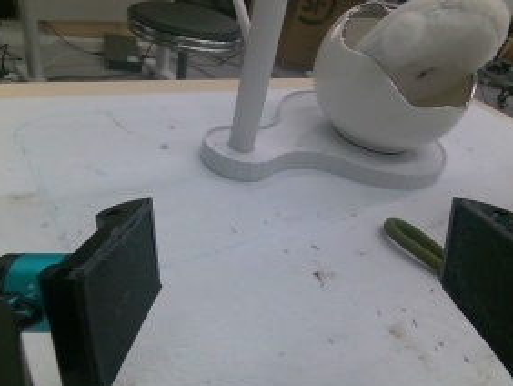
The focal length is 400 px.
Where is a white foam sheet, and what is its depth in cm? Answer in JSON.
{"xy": [306, 339], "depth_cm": 19.2}
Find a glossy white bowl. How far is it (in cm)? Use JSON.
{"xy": [390, 124], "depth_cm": 31.0}
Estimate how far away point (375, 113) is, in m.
0.306
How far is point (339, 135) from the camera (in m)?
0.356
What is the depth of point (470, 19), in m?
0.270
